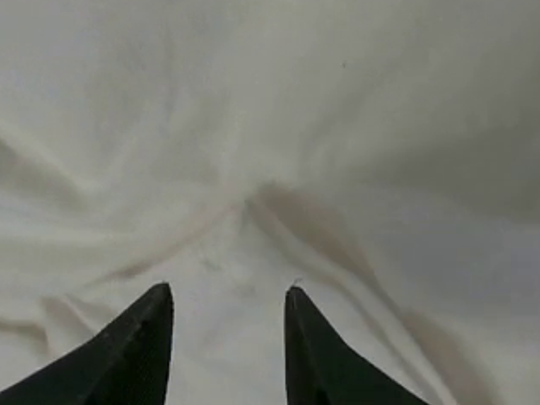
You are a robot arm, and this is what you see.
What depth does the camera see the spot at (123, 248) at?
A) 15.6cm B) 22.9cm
B) 22.9cm
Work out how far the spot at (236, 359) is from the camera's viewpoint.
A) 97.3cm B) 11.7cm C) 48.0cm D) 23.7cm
D) 23.7cm
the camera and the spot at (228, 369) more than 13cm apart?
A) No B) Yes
B) Yes
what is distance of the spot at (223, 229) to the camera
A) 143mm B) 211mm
B) 211mm
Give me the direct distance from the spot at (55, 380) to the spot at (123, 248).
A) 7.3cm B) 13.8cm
B) 13.8cm
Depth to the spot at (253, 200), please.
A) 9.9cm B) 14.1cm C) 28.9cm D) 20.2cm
D) 20.2cm
